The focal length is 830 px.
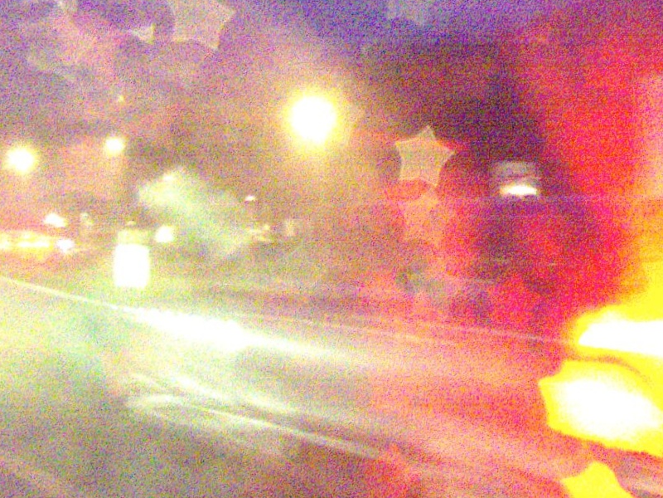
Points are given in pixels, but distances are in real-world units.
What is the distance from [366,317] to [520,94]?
32.7 meters

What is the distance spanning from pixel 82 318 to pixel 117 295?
258 centimetres

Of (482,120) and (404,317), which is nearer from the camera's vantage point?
(404,317)

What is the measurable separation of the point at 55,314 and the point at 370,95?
41826 millimetres

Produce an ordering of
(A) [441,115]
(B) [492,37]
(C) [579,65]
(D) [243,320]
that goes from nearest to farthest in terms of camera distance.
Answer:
(D) [243,320]
(C) [579,65]
(A) [441,115]
(B) [492,37]

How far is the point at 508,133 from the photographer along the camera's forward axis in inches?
1695

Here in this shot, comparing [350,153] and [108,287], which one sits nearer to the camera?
[108,287]

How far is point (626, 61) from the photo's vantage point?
39.2m

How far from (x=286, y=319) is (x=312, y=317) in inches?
38.1

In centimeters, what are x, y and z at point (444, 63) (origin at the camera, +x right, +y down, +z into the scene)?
(724, -1145, 5166)

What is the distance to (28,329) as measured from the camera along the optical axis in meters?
11.8

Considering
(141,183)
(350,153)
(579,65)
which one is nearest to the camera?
(579,65)

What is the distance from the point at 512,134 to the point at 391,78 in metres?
8.50

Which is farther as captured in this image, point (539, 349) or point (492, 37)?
point (492, 37)

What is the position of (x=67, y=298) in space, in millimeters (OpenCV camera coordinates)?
(-4543, 811, 15676)

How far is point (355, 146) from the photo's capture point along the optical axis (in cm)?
5387

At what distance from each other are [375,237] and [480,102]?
12.4m

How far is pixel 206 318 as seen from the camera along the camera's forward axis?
11.8 meters

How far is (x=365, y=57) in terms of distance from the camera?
52998mm

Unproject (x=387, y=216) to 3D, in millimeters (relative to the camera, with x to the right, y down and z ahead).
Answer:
(2967, -1637, 42555)

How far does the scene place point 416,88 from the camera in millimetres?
55550

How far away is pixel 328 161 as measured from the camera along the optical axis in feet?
165

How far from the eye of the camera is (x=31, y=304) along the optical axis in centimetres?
1500
